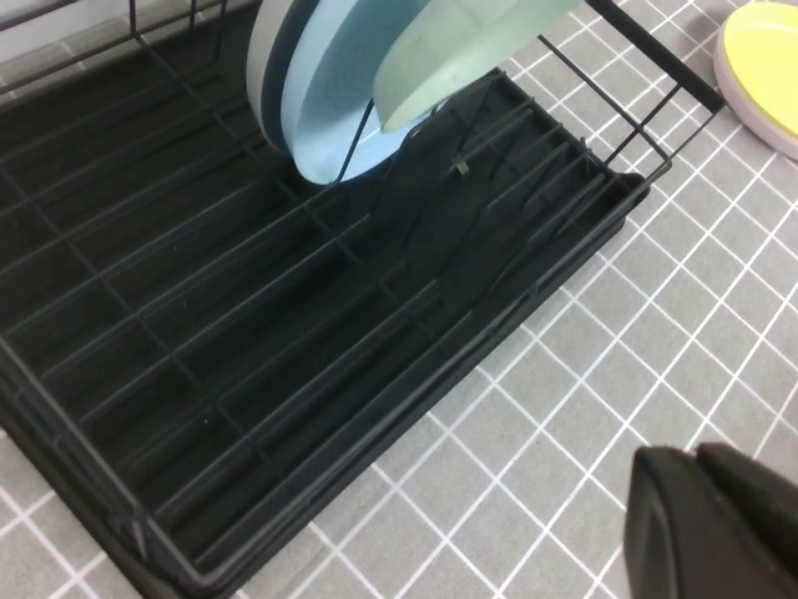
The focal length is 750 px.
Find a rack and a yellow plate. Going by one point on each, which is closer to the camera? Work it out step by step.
Rack: at (228, 330), depth ≈ 43.6 cm
Yellow plate: at (761, 38), depth ≈ 73.5 cm
Comparison: 43.6 < 73.5
Closer: rack
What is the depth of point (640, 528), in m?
0.106
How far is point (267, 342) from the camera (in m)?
0.438
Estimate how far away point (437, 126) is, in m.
0.561
